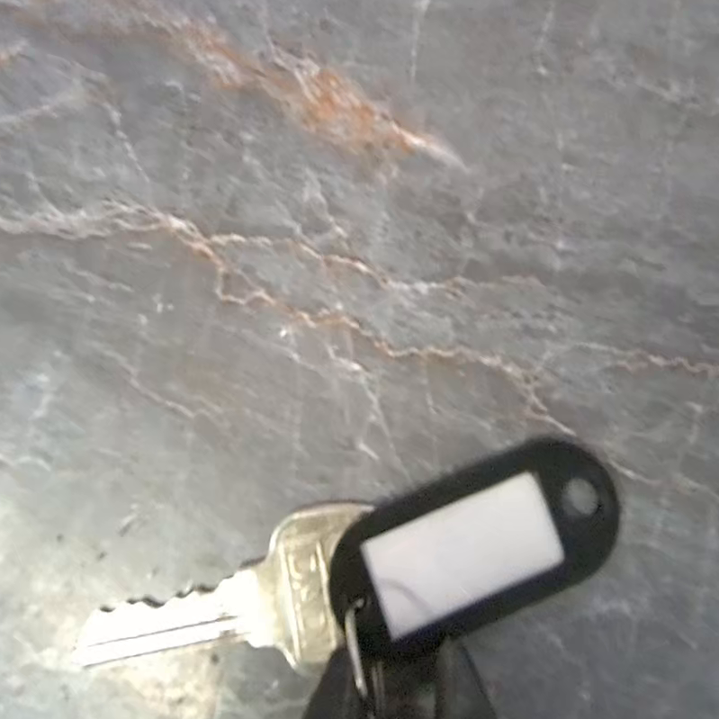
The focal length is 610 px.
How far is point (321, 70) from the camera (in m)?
0.107
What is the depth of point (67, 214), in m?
0.105
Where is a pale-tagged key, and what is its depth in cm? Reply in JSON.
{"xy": [265, 606], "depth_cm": 9.8}
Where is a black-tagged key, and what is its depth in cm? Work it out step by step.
Pixel: (505, 530)
Edge pixels: (334, 610), (613, 481)
Apparent size = √((613 - 334)² + (610 - 481)²) = 307 px
Real size ≈ 4.9 cm
Depth = focal length × real size / apparent size = 610 × 4.9 / 307 = 9.7 cm
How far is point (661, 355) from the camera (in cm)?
10.3
